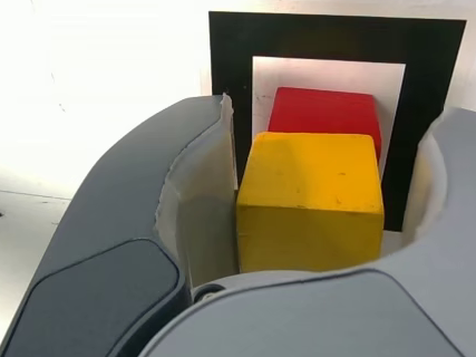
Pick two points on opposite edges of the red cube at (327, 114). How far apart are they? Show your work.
Real size: about 4.2 cm
Endpoints: (275, 100), (380, 129)
Size in pixels = sqrt((380 - 275)^2 + (129 - 100)^2) = 109 px
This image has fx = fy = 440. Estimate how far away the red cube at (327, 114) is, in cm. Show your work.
Distance = focal length * real size / size in pixels = 440 * 4.2 / 109 = 17.0 cm
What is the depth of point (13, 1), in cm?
19.0
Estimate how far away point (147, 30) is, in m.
0.185
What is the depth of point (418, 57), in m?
0.168
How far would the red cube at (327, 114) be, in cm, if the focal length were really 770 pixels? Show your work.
Distance = focal length * real size / size in pixels = 770 * 4.2 / 109 = 29.7 cm
